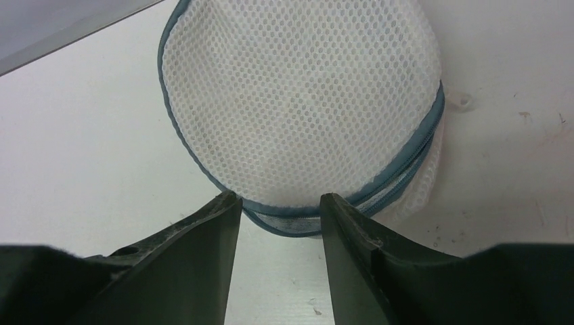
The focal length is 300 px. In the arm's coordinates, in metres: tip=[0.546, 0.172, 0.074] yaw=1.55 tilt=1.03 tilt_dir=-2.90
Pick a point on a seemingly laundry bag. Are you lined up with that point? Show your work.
Seemingly laundry bag: pixel (302, 86)
Going straight down, the gripper lands at: (291, 197)
Error right in the picture ≈ 0.009 m
Error up in the picture ≈ 0.062 m
Picture right, in the arm's axes = (cos(yaw), sin(yaw)) = (cos(1.55), sin(1.55)) = (0.021, 1.000)
Picture up, in the arm's axes = (-sin(yaw), cos(yaw)) = (-1.000, 0.021)
Move = error right · picture right + error up · picture up = 0.009 · (0.021, 1.000) + 0.062 · (-1.000, 0.021) = (-0.062, 0.010) m
New position = tip + move = (0.546, 0.172) + (-0.062, 0.010) = (0.484, 0.182) m
Length of the move = √((-0.062)² + 0.010²) = 0.063 m
Lined up (within 0.02 m)? 0.063 ≥ 0.02, so no
